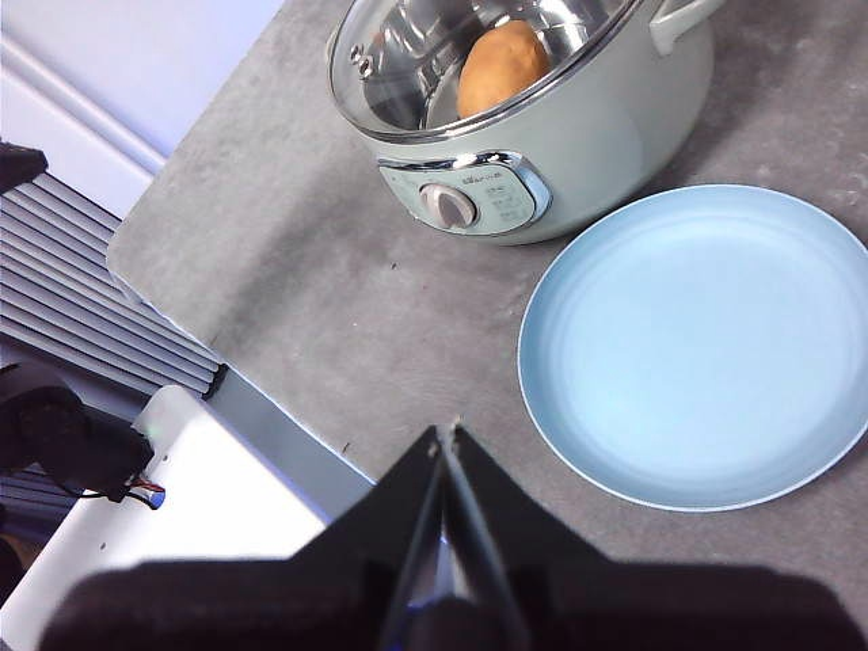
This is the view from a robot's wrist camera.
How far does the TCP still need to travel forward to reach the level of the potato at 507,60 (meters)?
0.325 m along the approach axis.
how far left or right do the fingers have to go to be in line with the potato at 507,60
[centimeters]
Approximately 4.2 cm right.
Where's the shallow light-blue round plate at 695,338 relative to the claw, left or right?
Right!
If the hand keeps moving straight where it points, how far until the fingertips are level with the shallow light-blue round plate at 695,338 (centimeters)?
22.3 cm or so.
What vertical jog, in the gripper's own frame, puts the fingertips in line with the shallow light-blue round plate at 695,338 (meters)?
Go 0.068 m down.
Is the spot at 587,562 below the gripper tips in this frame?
Yes.
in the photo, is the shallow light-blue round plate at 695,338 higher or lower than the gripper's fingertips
The shallow light-blue round plate at 695,338 is higher in the photo.
